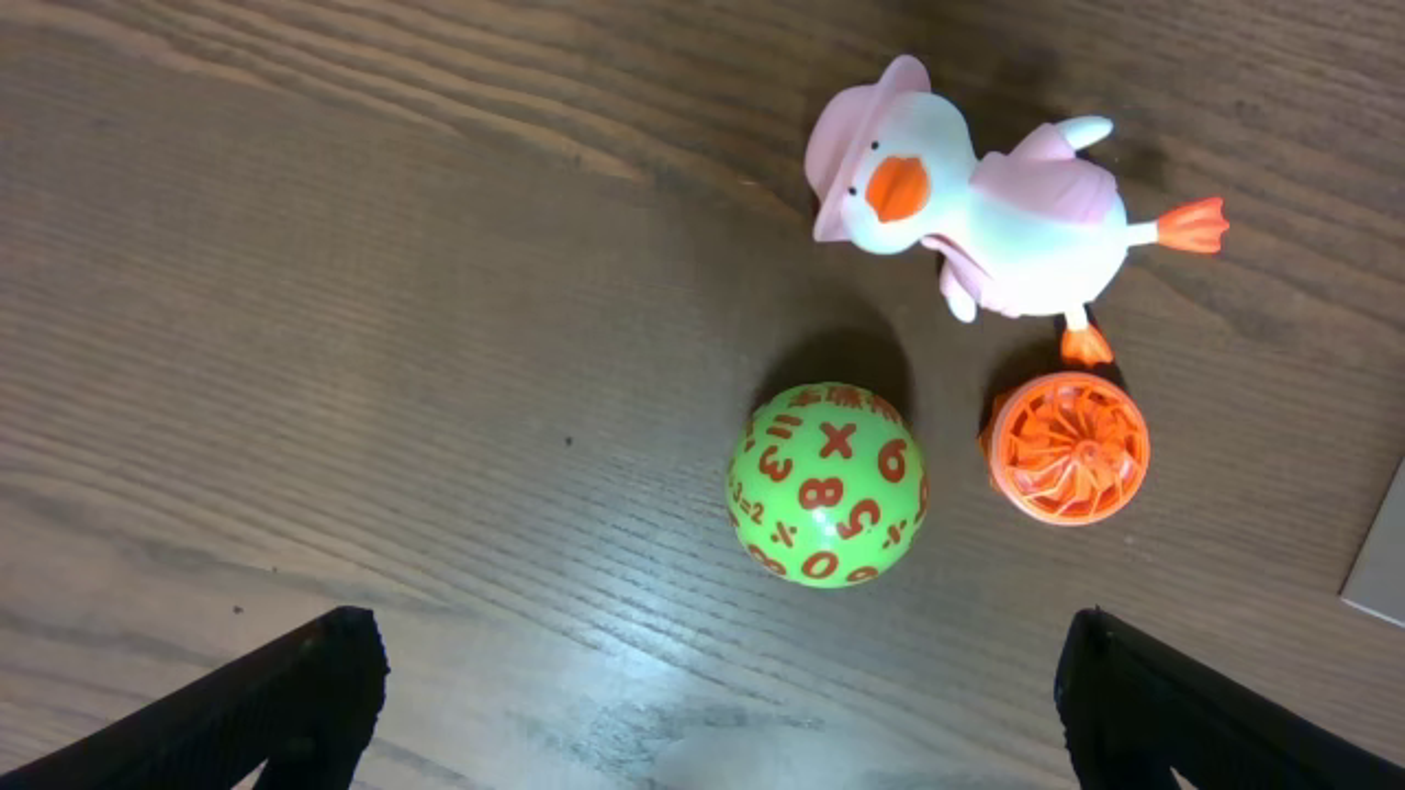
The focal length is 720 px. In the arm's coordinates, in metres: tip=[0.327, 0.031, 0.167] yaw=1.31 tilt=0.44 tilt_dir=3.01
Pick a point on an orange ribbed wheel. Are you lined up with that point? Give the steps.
Orange ribbed wheel: pixel (1070, 448)
Where the gripper would land: (729, 495)
Gap right in the picture ≈ 0.113 m
Gap up in the picture ≈ 0.015 m
Picture right, in the arm's axes = (cos(yaw), sin(yaw)) = (cos(1.31), sin(1.31)) = (0.258, 0.966)
Picture up, in the arm's axes = (-sin(yaw), cos(yaw)) = (-0.966, 0.258)
Move = gap right × picture right + gap up × picture up = 0.113 × (0.258, 0.966) + 0.015 × (-0.966, 0.258) = (0.015, 0.113) m
Target = tip + move = (0.327, 0.031) + (0.015, 0.113) = (0.342, 0.144) m
Distance to move = √(0.015² + 0.113²) = 0.114 m
Lined up (within 0.02 m)? 0.114 ≥ 0.02, so no
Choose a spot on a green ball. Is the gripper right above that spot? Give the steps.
Green ball: pixel (826, 470)
Where the gripper would land: (729, 495)
Gap right in the picture ≈ 0.029 m
Gap up in the picture ≈ 0.011 m
Picture right, in the arm's axes = (cos(yaw), sin(yaw)) = (cos(1.31), sin(1.31)) = (0.258, 0.966)
Picture up, in the arm's axes = (-sin(yaw), cos(yaw)) = (-0.966, 0.258)
Move = gap right × picture right + gap up × picture up = 0.029 × (0.258, 0.966) + 0.011 × (-0.966, 0.258) = (-0.003, 0.031) m
Target = tip + move = (0.327, 0.031) + (-0.003, 0.031) = (0.324, 0.062) m
Distance to move = √((-0.003)² + 0.031²) = 0.031 m
Lined up (within 0.02 m)? 0.031 ≥ 0.02, so no
